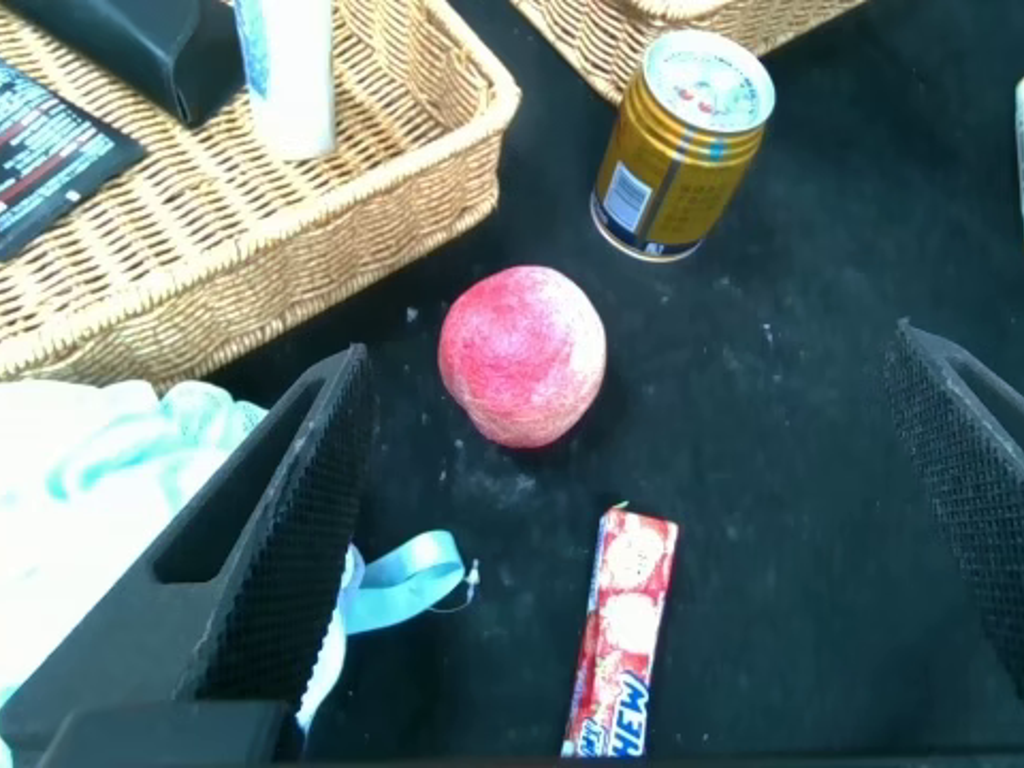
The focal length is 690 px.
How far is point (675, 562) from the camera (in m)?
0.29
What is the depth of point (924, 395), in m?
0.11
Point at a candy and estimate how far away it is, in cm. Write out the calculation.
Location: (636, 540)
Endpoints: (586, 631), (655, 643)
Span in the image = √((655 - 586)² + (643 - 631)²) = 70 px
Real span ≈ 2.6 cm
Depth = focal length · real span / span in the image = 690 · 2.6 / 70 = 25.6 cm
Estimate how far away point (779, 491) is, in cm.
31.7
